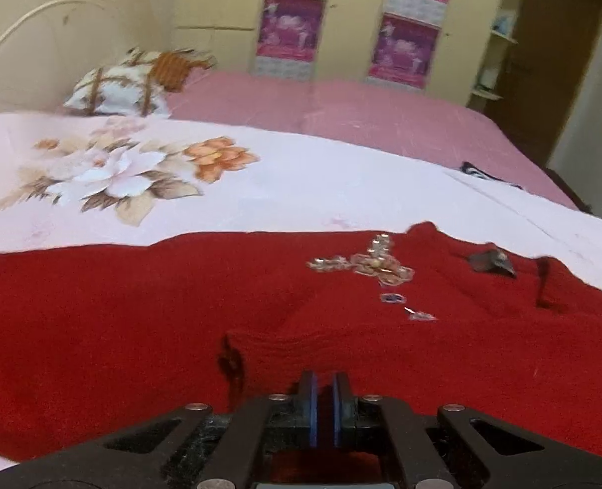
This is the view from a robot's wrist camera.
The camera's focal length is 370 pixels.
closer to camera: the point at (x=79, y=84) or the point at (x=293, y=261)?
(1) the point at (x=293, y=261)
(2) the point at (x=79, y=84)
1
closer to camera: the point at (x=472, y=209) or the point at (x=419, y=347)?
(1) the point at (x=472, y=209)
(2) the point at (x=419, y=347)
2
closer to camera: the point at (x=384, y=95) or the point at (x=15, y=173)?
(1) the point at (x=384, y=95)
(2) the point at (x=15, y=173)
2
Give me the range from the camera to the point at (x=501, y=142).
(1) 56.8 inches
(2) 30.5 inches
1
distance the point at (x=293, y=261) and the point at (x=501, y=142)
(1) 287.4 inches
(2) 618.4 inches
(3) 62.1 inches
(4) 133.6 inches
3
Distance, the point at (x=419, y=347) to the point at (x=15, y=173)?
(1) 8.6 inches
(2) 25.9 inches
(3) 14.9 inches
3
